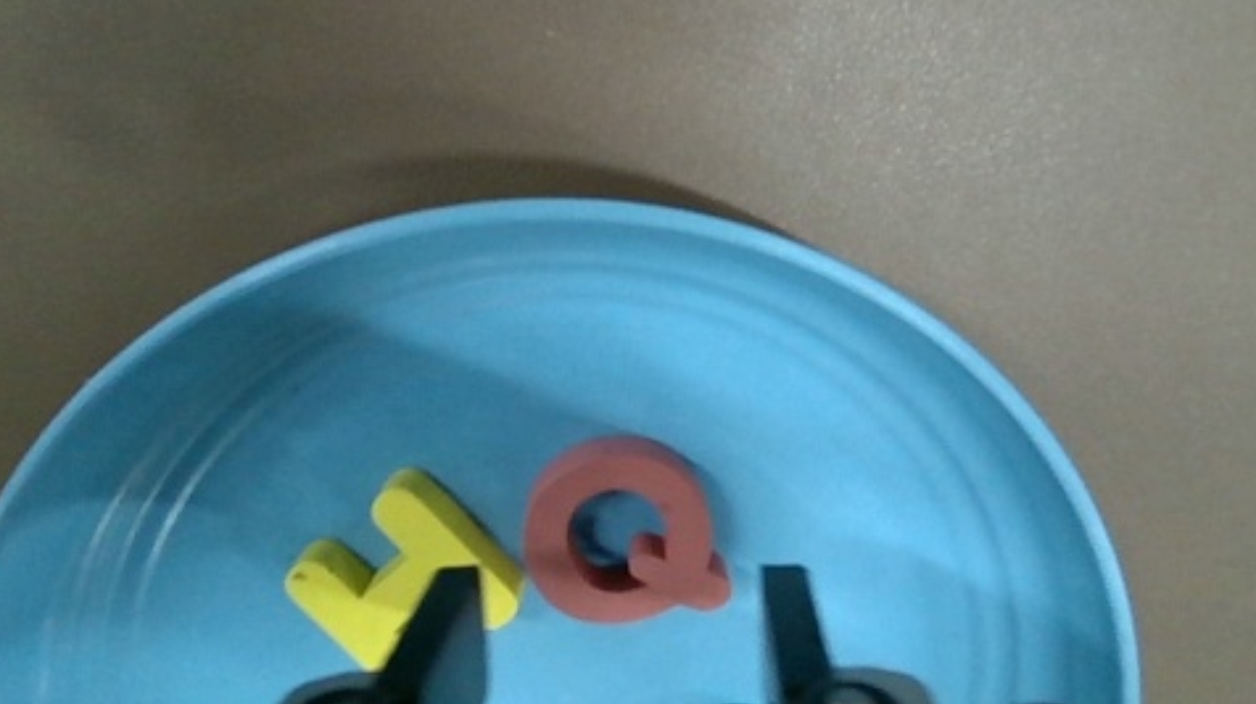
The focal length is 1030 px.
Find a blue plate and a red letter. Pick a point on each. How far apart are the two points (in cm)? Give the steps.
Blue plate: pixel (463, 344), depth ≈ 16.8 cm
Red letter: pixel (674, 568), depth ≈ 17.4 cm
Gap in the image plane ≈ 5.2 cm
Depth gap = 17.4 - 16.8 = 0.6 cm
Distance = √(gap in the image plane² + depth gap²) = √(5.2² + 0.6²) = 5.2 cm
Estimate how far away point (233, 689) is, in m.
0.180
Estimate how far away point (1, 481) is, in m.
0.173
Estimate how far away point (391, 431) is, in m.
0.173
